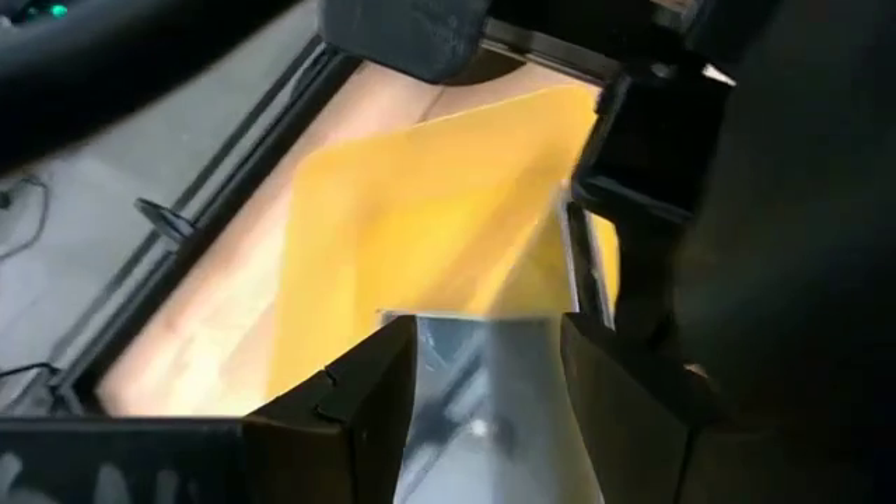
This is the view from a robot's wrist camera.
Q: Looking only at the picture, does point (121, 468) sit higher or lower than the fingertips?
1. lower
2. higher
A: 1
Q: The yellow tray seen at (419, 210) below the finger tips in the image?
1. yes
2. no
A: 2
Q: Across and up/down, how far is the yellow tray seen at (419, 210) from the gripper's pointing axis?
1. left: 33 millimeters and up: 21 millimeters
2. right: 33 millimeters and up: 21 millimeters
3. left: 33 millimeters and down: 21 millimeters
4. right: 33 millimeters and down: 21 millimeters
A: 3
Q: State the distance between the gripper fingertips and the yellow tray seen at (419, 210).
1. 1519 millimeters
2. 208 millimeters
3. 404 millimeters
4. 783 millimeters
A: 2
